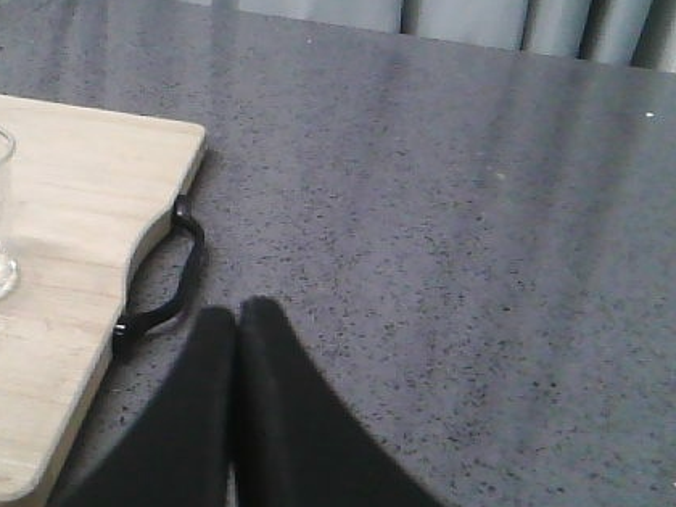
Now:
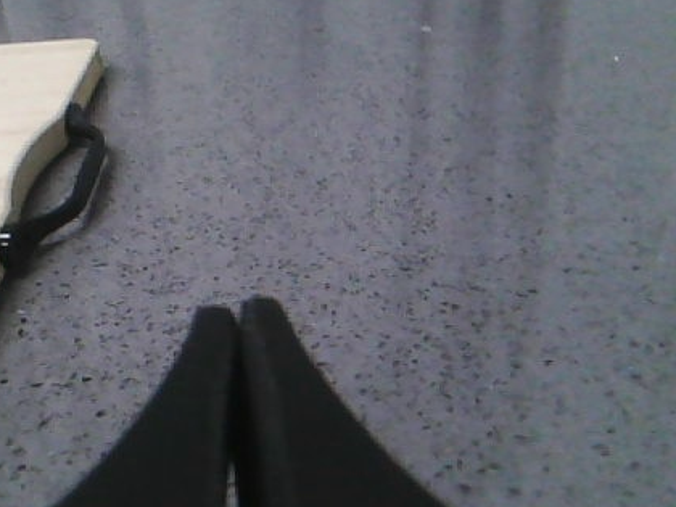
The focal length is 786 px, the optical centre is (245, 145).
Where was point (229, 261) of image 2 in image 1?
hidden
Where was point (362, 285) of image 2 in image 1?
[414, 445]
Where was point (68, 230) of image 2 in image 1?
[165, 325]
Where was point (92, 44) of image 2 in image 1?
[201, 130]
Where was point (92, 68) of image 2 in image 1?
[198, 156]
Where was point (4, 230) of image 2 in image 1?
[120, 322]
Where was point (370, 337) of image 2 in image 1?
hidden
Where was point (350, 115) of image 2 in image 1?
[420, 257]
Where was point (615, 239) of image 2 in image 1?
[639, 451]
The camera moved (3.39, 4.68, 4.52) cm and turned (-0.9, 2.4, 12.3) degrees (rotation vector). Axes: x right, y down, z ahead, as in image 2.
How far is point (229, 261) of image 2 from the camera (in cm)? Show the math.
Same point in image 1: hidden, so can't triangulate
Depth by eye ≈ 26.8 cm
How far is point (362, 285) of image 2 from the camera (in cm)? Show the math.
Same point in image 1: (414, 445)
Lens distortion: small
Without the rotation = (414, 445) rotated by (0.9, -2.4, -12.3) degrees = (437, 390)
Disparity in y = 390 − 285 = 105 px
Pixels from centre = 390 − 145 = 245 px
Depth = (focal length × move down − pixels from centre × move ahead) ÷ disparity = (786 × 4.68 − 245 × 4.52) ÷ 105 = (3678.48 − 1107.4) ÷ 105 = 2571.08 ÷ 105 = 24.5 cm
